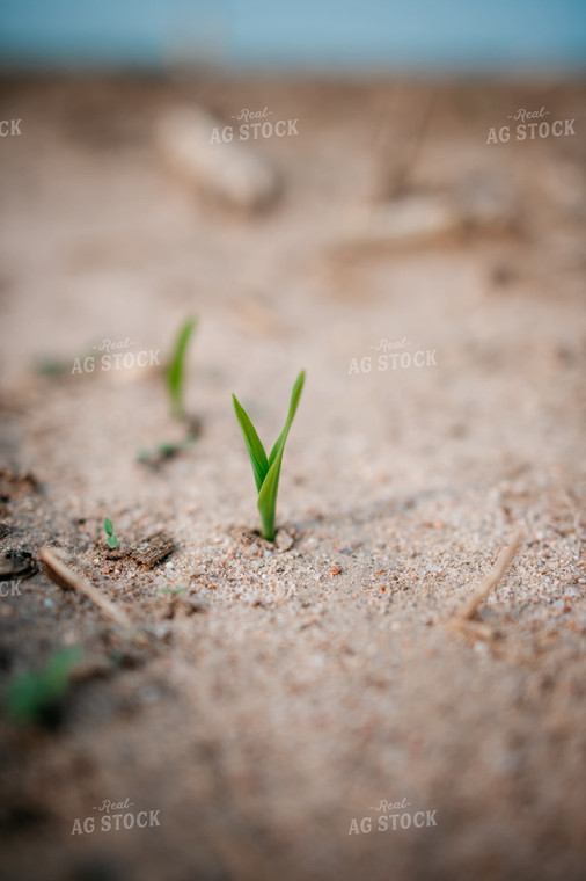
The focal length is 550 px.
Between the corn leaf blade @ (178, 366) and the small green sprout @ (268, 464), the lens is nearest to the small green sprout.
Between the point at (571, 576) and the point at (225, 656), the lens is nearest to the point at (225, 656).
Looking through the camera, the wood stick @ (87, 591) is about 143 mm away.
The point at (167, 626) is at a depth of 141 mm.
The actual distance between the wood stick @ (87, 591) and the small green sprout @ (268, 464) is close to 58 mm.
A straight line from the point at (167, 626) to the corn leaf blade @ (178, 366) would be 106 mm long.
